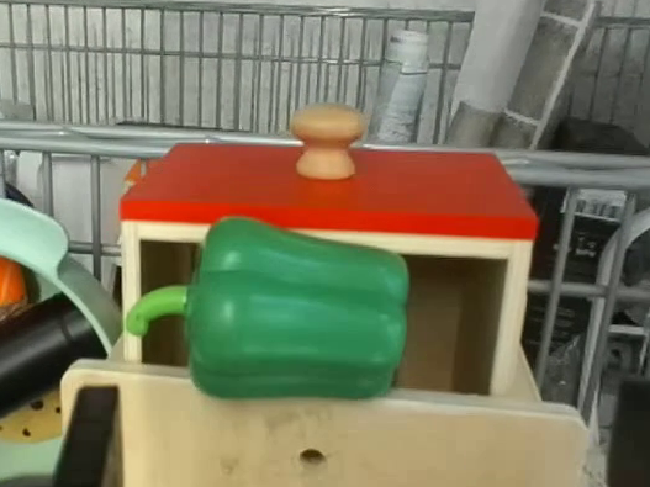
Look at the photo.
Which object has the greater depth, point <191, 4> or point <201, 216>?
Point <191, 4>.
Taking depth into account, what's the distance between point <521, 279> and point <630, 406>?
9.1 cm.
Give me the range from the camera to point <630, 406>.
16.0 cm.
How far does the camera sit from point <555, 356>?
83.9 cm.
